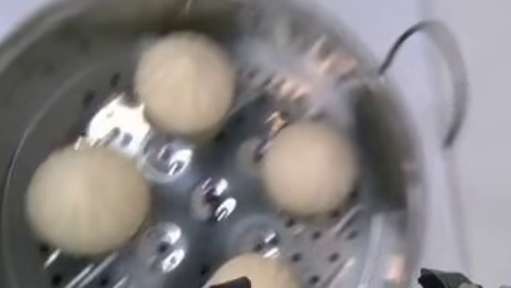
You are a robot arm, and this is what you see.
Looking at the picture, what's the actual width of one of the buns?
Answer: My estimate is 7.1 cm.
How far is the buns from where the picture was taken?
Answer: Roughly 29.9 cm.
